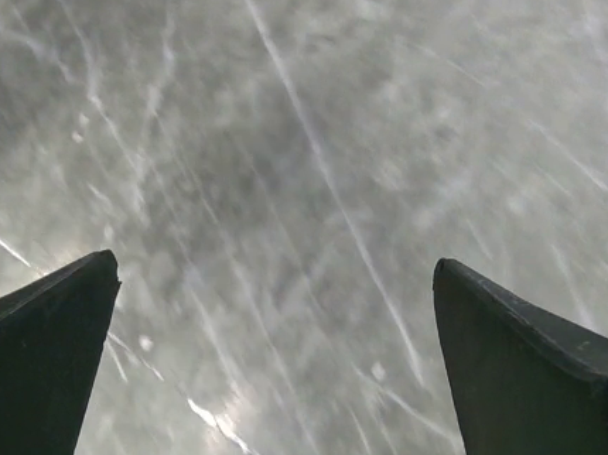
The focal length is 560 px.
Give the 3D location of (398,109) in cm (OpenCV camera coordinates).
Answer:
(6.0, -7.6, 35.4)

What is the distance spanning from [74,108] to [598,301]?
36.7cm

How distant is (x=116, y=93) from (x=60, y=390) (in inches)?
9.06

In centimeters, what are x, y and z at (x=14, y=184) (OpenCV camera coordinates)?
(-15.7, -2.4, 29.6)

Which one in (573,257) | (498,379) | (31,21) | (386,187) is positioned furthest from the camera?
(573,257)

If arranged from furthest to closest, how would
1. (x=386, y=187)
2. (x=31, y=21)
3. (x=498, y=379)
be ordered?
(x=386, y=187) → (x=31, y=21) → (x=498, y=379)

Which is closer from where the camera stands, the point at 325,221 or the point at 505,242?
the point at 325,221

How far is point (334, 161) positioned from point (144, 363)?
6.41 inches

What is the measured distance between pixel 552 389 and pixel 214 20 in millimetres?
298

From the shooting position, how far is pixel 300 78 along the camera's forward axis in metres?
0.337

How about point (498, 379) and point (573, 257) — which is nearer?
point (498, 379)

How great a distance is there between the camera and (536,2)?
0.381m

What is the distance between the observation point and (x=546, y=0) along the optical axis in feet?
1.257

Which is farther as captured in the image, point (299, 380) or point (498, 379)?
point (299, 380)

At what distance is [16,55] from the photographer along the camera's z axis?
0.296 m

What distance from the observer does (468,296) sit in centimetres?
12.0

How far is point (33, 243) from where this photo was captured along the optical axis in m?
0.299

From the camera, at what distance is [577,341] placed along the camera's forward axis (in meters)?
0.090

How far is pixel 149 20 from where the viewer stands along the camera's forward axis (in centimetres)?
31.4

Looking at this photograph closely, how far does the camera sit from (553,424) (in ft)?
0.264

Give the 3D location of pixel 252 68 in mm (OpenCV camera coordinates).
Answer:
(-31, -96, 330)

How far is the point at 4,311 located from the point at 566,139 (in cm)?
38.0

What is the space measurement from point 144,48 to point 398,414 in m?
0.271
